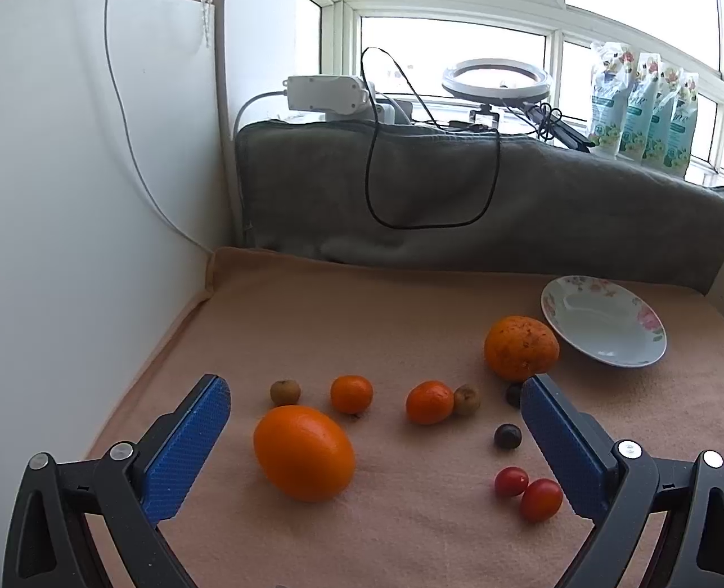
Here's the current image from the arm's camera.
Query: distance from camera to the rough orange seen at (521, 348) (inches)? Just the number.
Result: 11.3
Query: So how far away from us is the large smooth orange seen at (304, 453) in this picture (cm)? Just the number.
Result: 20.6
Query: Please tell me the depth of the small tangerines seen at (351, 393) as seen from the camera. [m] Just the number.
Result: 0.284
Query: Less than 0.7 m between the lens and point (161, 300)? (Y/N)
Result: Y
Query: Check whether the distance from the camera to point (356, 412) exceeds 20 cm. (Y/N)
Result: Y
